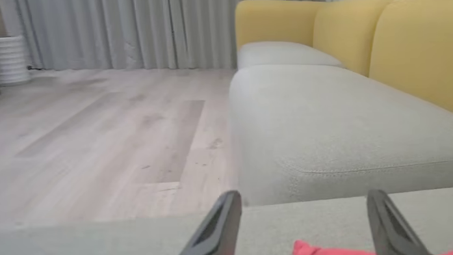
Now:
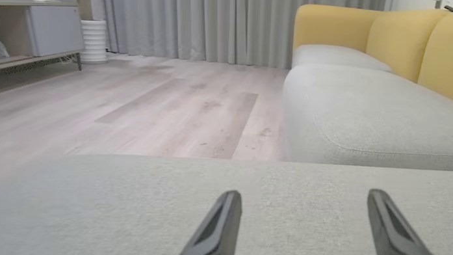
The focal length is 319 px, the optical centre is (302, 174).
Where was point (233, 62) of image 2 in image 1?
[174, 66]
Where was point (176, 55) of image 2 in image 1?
[110, 65]
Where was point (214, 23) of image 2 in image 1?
[147, 27]
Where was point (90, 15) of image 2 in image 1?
[3, 31]
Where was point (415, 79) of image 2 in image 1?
[366, 72]
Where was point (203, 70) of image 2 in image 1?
[141, 80]
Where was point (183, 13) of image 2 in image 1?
[112, 19]
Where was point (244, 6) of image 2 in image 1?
[179, 6]
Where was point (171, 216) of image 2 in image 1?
out of view
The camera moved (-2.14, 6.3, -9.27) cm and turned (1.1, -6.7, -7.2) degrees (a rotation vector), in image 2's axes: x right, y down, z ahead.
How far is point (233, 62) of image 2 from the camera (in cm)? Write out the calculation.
Same point in image 1: (174, 66)
Lens distortion: small
Without the rotation = (174, 66) rotated by (-1.1, 6.7, 7.2) degrees = (229, 64)
Parallax in x = 229 - 233 = -4 px, too small to triangulate
Depth by eye ≈ 349.9 cm
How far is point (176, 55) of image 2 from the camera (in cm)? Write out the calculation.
Same point in image 1: (110, 65)
Lens distortion: small
Without the rotation = (110, 65) rotated by (-1.1, 6.7, 7.2) degrees = (172, 58)
Parallax in x = 172 - 176 = -4 px, too small to triangulate
Depth by eye ≈ 344.0 cm
